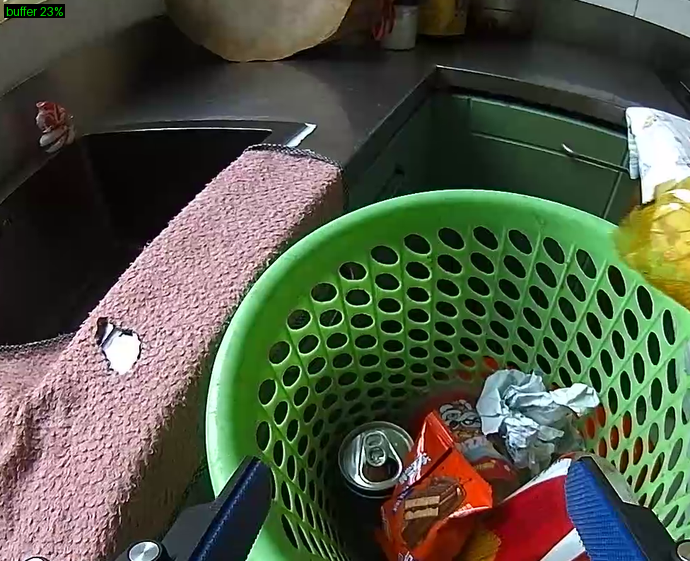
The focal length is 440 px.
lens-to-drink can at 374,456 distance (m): 0.28
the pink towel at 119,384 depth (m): 0.21
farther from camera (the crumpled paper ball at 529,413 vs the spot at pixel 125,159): spot at pixel 125,159
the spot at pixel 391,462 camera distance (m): 0.27
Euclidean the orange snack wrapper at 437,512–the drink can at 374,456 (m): 0.07
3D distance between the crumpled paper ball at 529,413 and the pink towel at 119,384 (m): 0.26
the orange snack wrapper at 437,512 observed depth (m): 0.21
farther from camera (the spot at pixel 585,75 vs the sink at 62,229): spot at pixel 585,75
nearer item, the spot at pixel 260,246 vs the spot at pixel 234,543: spot at pixel 234,543
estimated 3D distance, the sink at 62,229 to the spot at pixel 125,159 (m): 0.13
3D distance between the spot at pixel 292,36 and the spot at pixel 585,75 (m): 0.49
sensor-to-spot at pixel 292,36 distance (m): 0.60
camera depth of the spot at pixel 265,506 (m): 0.11
